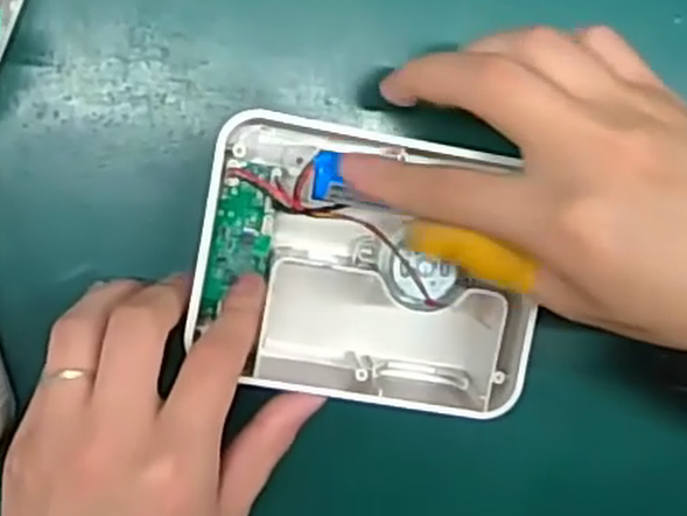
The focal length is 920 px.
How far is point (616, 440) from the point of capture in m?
0.387

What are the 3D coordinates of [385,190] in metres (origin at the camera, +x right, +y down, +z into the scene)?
(0.015, -0.023, 0.322)

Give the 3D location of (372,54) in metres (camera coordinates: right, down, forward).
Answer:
(0.012, -0.082, 0.371)

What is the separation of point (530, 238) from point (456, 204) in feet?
0.091

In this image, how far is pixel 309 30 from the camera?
1.205 ft

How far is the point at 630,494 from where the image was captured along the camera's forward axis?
1.300ft

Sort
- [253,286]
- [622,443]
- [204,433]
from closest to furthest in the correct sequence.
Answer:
[204,433] → [253,286] → [622,443]

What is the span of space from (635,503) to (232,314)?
197mm

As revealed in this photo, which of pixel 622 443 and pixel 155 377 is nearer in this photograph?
pixel 155 377

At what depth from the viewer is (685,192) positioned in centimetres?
28.3

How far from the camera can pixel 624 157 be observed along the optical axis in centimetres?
28.4

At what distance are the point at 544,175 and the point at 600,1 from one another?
12.5 centimetres

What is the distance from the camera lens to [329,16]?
0.368 m

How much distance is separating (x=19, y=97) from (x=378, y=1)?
145 millimetres

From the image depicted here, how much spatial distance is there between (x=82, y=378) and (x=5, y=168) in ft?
0.310

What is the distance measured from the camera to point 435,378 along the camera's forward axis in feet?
1.222

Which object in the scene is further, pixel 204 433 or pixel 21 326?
pixel 21 326

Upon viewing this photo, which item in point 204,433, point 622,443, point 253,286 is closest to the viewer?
point 204,433

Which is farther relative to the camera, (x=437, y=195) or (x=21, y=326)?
(x=21, y=326)

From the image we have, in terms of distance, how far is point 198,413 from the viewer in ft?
1.016

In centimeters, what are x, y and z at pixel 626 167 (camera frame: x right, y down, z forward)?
(8.7, -2.8, 28.4)

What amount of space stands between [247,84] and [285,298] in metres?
0.086

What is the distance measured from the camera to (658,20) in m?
0.384
